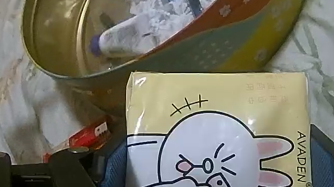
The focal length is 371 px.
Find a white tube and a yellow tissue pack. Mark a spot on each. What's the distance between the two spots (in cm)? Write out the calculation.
White tube: at (127, 38), depth ≈ 28.8 cm
Yellow tissue pack: at (219, 137), depth ≈ 11.8 cm
Gap across the image ≈ 8.8 cm
Depth gap = 28.8 − 11.8 = 17.0 cm
Total distance = √(gap across the image² + depth gap²) = √(8.8² + 17.0²) = 19.1 cm
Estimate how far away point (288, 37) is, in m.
0.25
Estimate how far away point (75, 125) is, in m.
0.28
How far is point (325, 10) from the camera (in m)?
0.24
